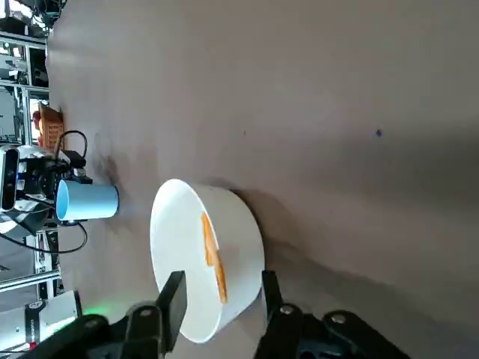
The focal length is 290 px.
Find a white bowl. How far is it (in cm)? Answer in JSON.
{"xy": [177, 243], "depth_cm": 26.1}
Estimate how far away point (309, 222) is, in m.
0.176
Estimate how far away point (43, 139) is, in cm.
102.0
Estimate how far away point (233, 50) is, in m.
0.224
